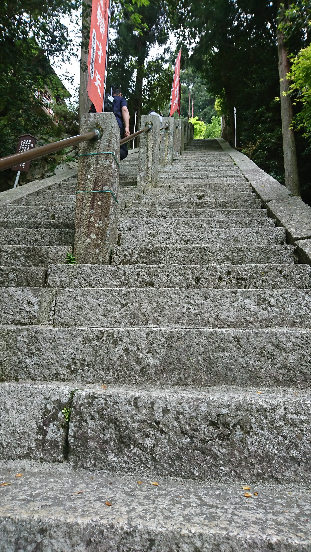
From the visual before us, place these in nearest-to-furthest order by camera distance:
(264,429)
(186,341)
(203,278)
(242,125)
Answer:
1. (264,429)
2. (186,341)
3. (203,278)
4. (242,125)

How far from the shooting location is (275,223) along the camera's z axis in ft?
11.2

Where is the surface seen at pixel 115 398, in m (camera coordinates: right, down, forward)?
(-0.18, 0.53, 1.47)

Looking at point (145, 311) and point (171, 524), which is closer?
point (171, 524)

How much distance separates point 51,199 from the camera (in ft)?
15.3

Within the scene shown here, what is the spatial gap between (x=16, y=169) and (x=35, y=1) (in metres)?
5.58

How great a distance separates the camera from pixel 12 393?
155 centimetres

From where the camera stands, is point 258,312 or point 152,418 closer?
point 152,418

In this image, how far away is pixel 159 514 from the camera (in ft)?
3.60

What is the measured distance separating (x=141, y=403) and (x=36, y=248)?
1745 mm

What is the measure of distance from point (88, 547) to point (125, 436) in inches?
16.3

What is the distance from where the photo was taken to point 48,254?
106 inches

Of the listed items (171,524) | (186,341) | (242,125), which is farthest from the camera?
(242,125)

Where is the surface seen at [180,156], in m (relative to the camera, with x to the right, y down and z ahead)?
(0.74, -3.49, 9.89)

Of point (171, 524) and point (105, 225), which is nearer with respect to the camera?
point (171, 524)

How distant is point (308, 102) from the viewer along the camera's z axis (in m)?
6.57

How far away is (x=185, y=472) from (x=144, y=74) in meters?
18.4

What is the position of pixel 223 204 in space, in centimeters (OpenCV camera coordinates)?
(82, -87, 412)

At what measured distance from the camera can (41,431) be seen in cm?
149

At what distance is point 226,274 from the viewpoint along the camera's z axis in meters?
2.41

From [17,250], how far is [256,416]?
2.19 m

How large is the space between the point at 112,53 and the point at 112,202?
16318 mm

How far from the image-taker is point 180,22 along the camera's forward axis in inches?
604
